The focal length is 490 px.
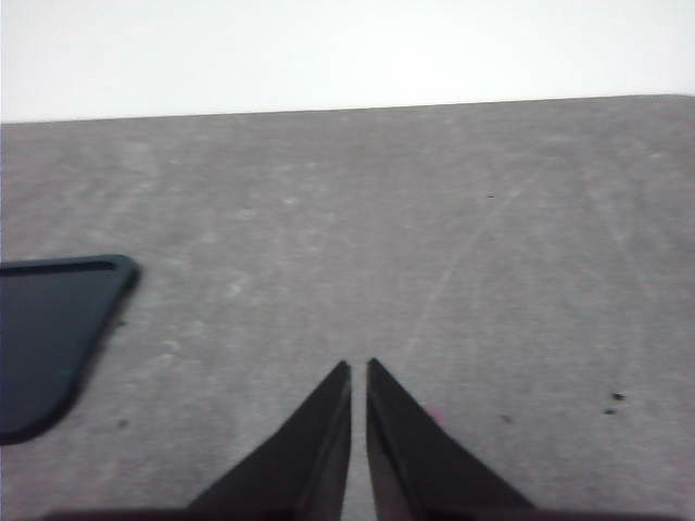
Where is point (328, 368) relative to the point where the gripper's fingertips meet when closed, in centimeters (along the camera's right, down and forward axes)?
(-1.7, 3.4, 15.9)

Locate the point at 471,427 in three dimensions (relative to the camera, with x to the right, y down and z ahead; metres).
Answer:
(0.058, 0.084, 0.246)

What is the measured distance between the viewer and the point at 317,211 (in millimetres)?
441

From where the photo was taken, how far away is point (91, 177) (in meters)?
0.519

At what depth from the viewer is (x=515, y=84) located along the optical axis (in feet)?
2.206

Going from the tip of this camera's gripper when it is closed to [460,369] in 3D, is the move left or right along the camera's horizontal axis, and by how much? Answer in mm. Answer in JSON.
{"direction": "right", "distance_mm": 58}

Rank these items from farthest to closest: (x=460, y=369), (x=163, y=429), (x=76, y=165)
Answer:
(x=76, y=165) → (x=460, y=369) → (x=163, y=429)

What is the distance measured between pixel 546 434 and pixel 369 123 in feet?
1.591

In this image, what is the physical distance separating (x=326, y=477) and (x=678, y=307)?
1.031 ft

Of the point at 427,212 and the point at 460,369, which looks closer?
the point at 460,369

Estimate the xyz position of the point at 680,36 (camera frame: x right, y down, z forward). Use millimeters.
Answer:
(421, -290, 634)

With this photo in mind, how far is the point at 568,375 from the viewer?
272 millimetres

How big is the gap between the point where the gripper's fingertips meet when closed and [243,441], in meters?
0.147

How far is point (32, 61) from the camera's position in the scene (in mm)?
646

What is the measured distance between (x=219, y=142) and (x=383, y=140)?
7.80 inches

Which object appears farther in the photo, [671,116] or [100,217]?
[671,116]

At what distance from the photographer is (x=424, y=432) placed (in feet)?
0.282

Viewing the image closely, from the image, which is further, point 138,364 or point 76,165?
point 76,165

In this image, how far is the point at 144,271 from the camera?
0.369 meters

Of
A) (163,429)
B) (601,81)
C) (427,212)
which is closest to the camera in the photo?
(163,429)

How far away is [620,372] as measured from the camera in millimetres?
273

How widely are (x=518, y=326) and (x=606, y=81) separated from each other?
1.692 ft

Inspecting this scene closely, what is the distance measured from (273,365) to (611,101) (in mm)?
626

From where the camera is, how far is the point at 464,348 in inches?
11.46

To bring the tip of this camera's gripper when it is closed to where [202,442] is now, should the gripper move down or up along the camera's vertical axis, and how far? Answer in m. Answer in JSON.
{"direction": "down", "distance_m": 0.061}

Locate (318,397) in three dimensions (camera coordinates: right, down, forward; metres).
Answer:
(-0.008, 0.029, 0.101)

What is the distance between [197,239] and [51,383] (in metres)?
0.163
